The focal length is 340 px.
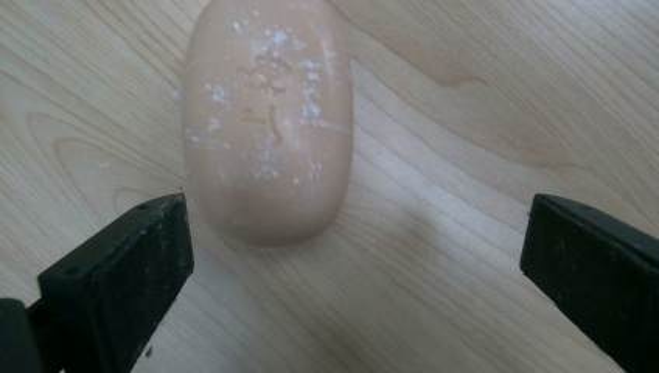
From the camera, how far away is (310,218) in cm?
11.0

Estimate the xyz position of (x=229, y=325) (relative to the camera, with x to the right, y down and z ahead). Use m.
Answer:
(-0.038, 0.053, 0.127)

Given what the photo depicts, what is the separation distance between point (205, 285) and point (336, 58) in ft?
0.313

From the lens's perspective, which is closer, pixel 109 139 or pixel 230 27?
pixel 230 27

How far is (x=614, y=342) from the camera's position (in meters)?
0.067

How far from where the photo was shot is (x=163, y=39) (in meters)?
0.133

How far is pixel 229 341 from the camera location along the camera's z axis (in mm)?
127

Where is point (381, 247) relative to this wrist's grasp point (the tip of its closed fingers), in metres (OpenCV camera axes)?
(0.012, 0.017, 0.019)

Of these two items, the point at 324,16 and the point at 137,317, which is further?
the point at 324,16

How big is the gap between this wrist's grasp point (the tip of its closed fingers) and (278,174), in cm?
2.7

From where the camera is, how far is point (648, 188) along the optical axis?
0.449 feet

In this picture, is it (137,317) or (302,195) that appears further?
(302,195)

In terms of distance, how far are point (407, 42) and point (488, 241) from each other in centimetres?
8.6

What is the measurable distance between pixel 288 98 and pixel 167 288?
0.064 m

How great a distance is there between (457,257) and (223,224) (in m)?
0.089

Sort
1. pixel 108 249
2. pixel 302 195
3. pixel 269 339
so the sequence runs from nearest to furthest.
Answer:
pixel 108 249
pixel 302 195
pixel 269 339

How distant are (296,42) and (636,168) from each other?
145 millimetres

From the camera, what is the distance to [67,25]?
132 millimetres

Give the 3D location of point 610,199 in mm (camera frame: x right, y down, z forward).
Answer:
(114, 6, 136)

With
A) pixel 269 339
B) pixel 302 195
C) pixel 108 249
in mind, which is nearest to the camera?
pixel 108 249

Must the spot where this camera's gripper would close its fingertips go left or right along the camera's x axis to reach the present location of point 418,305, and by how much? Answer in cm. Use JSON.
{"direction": "right", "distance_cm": 2.6}

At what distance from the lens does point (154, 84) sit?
0.132 m

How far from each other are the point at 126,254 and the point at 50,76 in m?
0.111

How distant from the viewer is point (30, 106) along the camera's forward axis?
0.130 metres

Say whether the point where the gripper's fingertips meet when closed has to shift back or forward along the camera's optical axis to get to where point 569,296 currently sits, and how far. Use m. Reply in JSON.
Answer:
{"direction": "back", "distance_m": 0.035}

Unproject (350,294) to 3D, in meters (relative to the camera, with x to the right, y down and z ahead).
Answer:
(0.008, 0.042, 0.130)

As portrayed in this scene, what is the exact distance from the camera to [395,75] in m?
0.136
